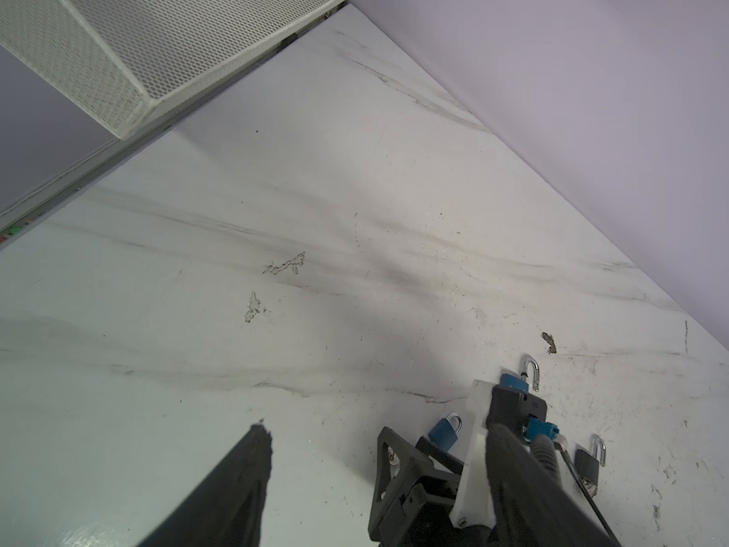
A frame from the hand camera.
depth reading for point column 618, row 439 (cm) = 41.6
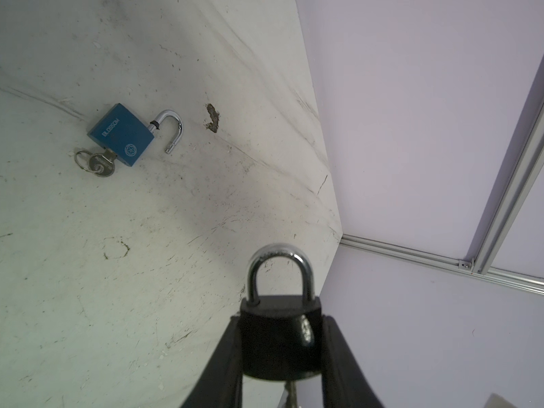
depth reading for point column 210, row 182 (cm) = 30.0
